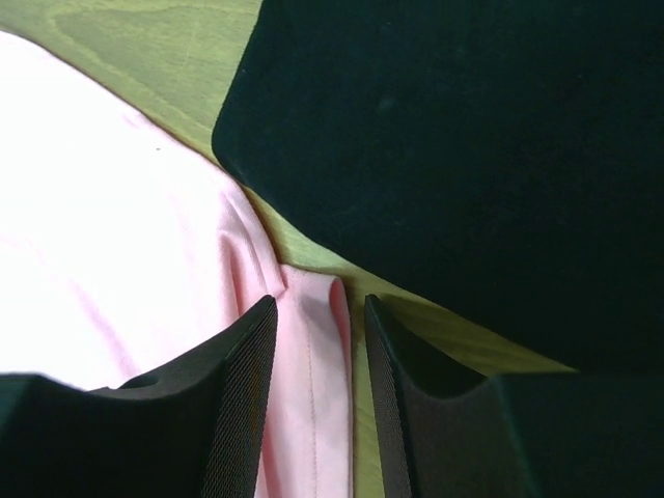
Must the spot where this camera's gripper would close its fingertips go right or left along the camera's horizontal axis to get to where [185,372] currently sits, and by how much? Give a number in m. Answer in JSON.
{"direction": "left", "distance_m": 0.025}

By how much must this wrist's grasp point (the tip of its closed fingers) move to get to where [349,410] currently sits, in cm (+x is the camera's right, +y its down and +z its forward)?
(1.1, 4.5, 1.7)

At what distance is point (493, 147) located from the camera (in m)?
0.09

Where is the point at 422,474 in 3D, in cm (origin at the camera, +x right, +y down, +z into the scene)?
(1.3, 3.4, 6.2)

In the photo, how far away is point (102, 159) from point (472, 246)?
205 mm

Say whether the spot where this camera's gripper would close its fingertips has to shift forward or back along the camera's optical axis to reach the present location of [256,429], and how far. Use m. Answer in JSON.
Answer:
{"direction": "back", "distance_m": 0.040}

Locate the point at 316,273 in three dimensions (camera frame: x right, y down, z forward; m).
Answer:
(-0.007, 0.008, 0.164)

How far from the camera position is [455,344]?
142 mm

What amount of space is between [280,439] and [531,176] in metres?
0.16

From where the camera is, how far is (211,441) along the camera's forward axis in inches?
2.82

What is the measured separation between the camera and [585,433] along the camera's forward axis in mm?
31

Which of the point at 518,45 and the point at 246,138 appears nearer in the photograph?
the point at 518,45

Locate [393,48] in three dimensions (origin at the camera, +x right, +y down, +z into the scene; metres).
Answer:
(0.015, -0.051, 0.102)

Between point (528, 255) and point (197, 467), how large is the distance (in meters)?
0.08

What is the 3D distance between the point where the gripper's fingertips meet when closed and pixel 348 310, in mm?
16

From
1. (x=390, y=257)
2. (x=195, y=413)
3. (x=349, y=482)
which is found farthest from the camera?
(x=349, y=482)

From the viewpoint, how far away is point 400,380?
7.6cm

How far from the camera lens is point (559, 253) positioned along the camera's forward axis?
8.6 cm

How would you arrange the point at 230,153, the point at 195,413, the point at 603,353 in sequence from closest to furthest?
the point at 195,413
the point at 603,353
the point at 230,153

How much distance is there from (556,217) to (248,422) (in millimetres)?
85

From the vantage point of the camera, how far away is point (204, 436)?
69 mm

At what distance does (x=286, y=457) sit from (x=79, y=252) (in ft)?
0.56

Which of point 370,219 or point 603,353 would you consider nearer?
point 603,353

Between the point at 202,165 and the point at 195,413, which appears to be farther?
the point at 202,165

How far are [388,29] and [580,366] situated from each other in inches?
3.63

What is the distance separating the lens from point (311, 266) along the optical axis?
0.544ft

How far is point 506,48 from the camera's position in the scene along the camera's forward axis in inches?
3.48
